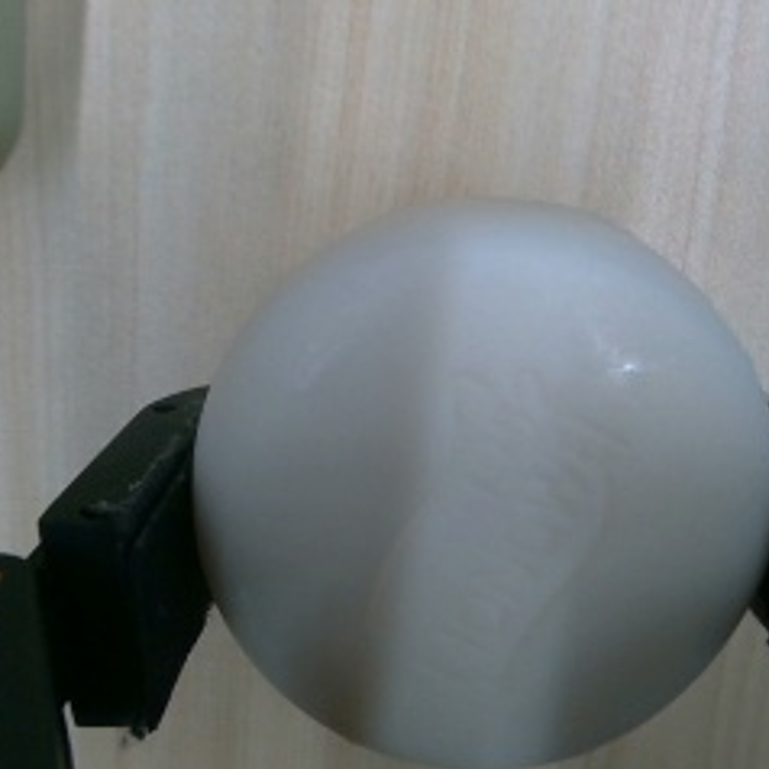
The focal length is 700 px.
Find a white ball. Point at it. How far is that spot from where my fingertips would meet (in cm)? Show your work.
Where the fingertips would meet: at (463, 434), depth ≈ 11.4 cm
White ball: at (486, 457), depth ≈ 6.8 cm
Forward = object depth − fingertip depth = 6.8 − 11.4 = -4.6 cm
Right of the fingertips ≈ -0.2 cm
Down from the fingertips ≈ -0.1 cm
Straight-line distance = √(forward² + right² + down²) = √((-4.6)² + (-0.2)² + (-0.1)²) = 4.6 cm
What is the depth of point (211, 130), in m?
0.129
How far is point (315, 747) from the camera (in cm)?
16.0
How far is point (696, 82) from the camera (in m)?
0.126
